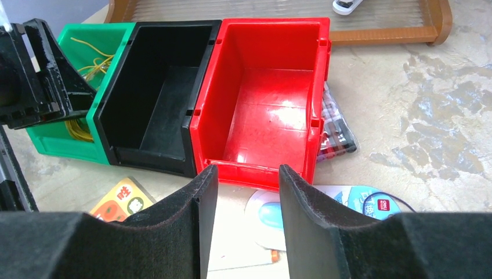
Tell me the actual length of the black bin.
Looks like 18.0 centimetres.

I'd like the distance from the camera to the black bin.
I'd say 34.1 centimetres.

